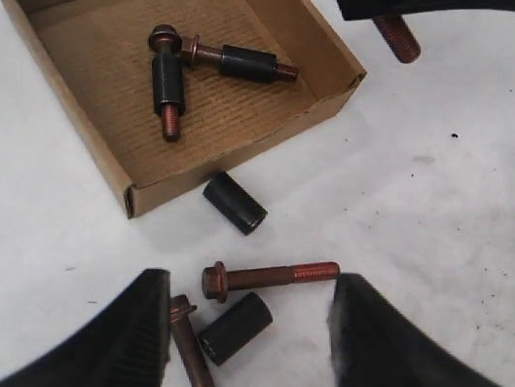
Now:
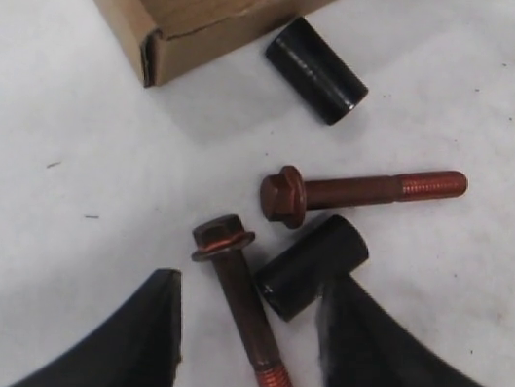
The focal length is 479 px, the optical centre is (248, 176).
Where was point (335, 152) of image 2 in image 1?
[252, 253]
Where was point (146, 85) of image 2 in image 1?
[129, 217]
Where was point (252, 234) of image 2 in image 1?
[195, 306]
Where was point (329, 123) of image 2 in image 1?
[246, 234]
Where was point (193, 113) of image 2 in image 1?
[158, 233]
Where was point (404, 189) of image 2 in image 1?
[295, 274]
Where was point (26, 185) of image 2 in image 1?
[52, 283]
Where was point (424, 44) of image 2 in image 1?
[308, 182]
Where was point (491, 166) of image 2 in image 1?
[359, 258]
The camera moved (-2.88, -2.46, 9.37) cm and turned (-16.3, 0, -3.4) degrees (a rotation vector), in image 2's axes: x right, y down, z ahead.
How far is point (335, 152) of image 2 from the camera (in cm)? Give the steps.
Same point in image 1: (252, 253)
Lens distortion: small
Corrected for the turn = (252, 253) rotated by (16.3, 0, 3.4) degrees = (251, 116)
Shift in x = 251 - 335 = -84 px
Pixels from centre = 251 - 248 = 3 px
Depth = (focal length * move right - pixels from centre * move ahead) / shift = (479 * (-2.88) - 3 * 9.37) / (-84) = (-1379.52 - 28.11) / (-84) = -1407.63 / (-84) = 16.8 cm
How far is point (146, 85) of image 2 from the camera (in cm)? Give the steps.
Same point in image 1: (129, 217)
Lens distortion: small
Corrected for the turn = (129, 217) rotated by (16.3, 0, 3.4) degrees = (129, 72)
Shift in x = 129 - 146 = -17 px
Pixels from centre = 129 - 248 = -119 px
Depth = (focal length * move right - pixels from centre * move ahead) / shift = (479 * (-2.88) - (-119) * 9.37) / (-17) = (-1379.52 - (-1115.03)) / (-17) = -264.49 / (-17) = 15.6 cm
